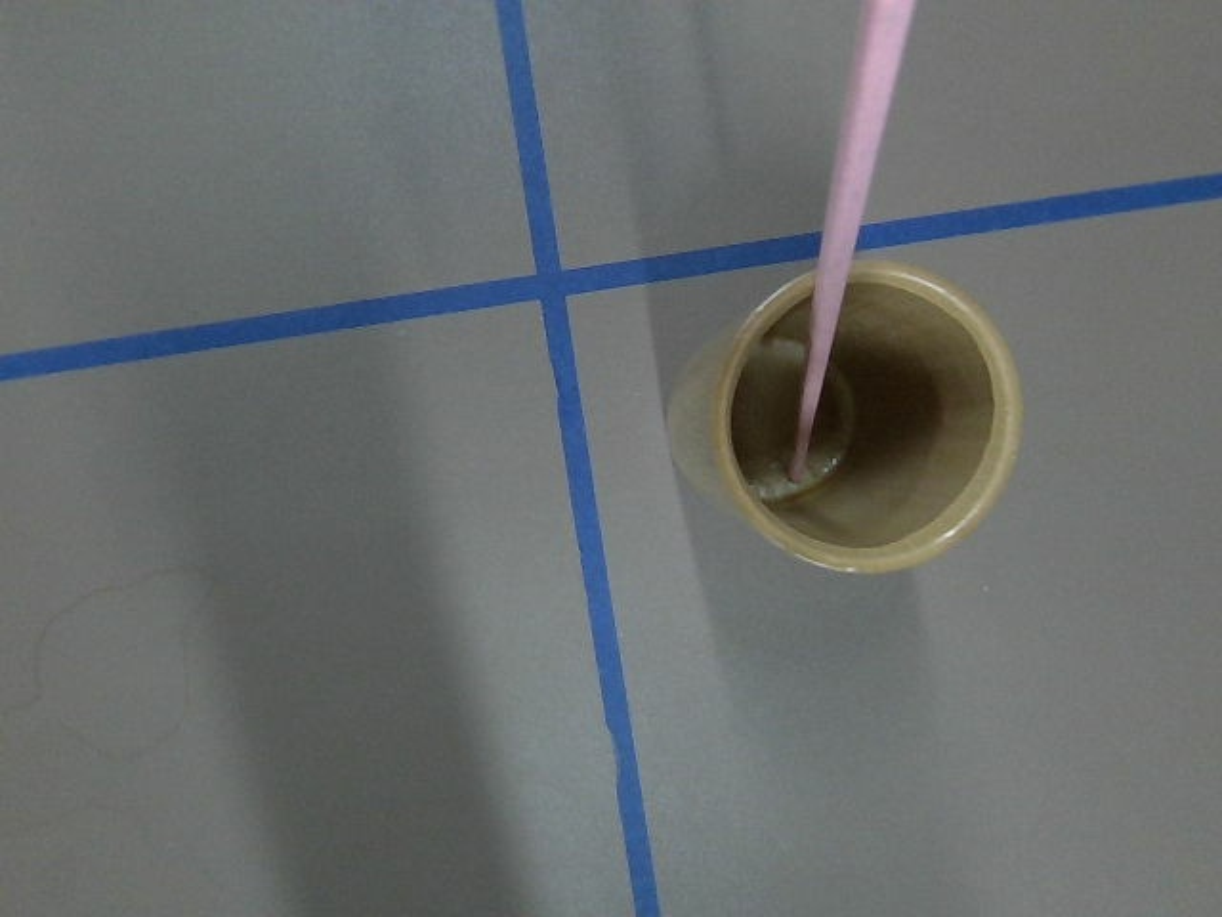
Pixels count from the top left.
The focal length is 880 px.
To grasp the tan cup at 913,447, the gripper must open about eight centimetres.
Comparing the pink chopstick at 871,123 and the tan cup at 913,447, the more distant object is the tan cup.
